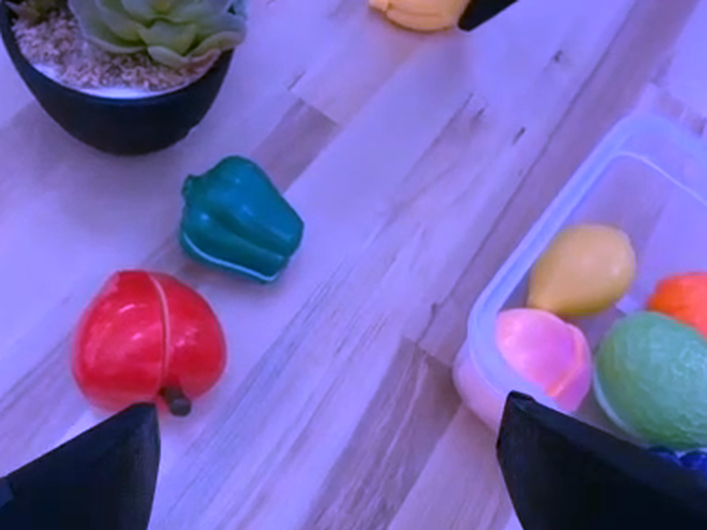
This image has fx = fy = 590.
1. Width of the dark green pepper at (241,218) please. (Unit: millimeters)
55
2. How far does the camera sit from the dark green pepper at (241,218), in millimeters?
253
